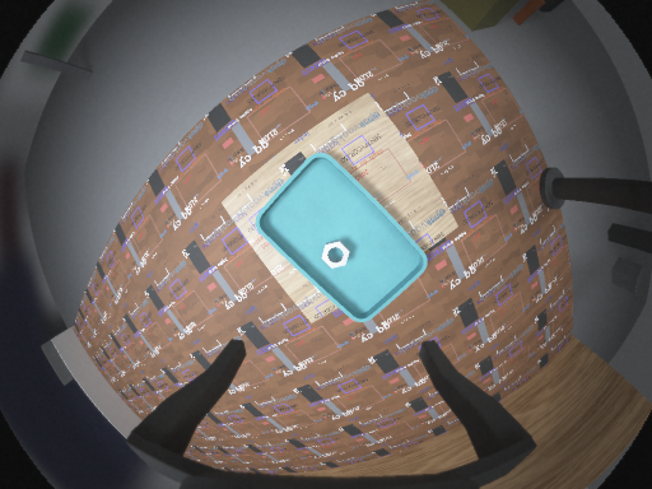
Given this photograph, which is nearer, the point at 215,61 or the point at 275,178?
the point at 275,178

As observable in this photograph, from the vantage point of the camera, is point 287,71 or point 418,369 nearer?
point 287,71

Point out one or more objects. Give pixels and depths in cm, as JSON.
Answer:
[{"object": "nut", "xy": [335, 261], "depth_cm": 35.8}, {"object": "tray", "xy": [349, 220], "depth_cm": 35.8}]

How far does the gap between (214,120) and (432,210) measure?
0.419 meters

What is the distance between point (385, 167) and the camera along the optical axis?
339 millimetres

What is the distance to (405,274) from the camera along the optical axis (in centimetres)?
36.8

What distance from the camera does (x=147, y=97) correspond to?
3.382 ft

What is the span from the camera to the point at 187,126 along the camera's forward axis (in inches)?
42.03

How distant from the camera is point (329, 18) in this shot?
873 mm

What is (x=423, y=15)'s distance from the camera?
0.860ft

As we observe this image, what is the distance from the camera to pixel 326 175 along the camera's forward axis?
0.346 m

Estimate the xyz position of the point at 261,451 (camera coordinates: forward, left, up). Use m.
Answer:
(0.536, 0.224, -0.721)

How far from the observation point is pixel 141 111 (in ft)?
3.460

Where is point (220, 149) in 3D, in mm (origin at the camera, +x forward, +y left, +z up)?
(352, 188, 169)

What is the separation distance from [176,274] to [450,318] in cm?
56.9

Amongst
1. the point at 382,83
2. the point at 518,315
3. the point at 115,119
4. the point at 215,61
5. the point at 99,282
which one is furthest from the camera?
the point at 115,119

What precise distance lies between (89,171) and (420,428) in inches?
109.69

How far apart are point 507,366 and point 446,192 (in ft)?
1.620
